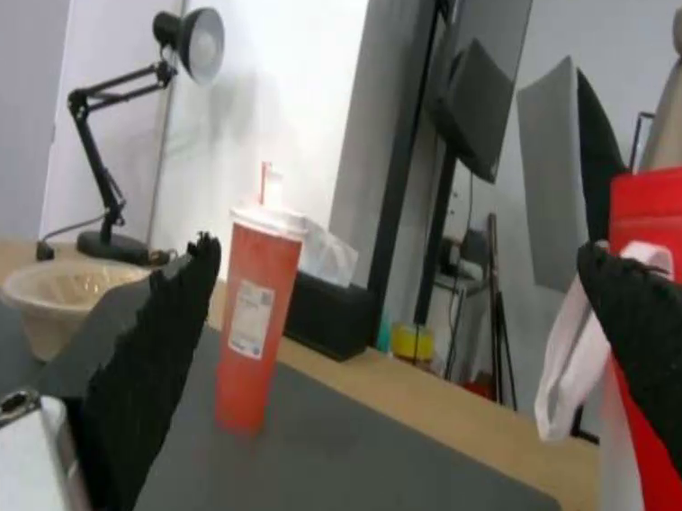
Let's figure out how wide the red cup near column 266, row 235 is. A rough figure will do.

About 6 centimetres.

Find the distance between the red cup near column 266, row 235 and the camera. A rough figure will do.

About 46 centimetres.

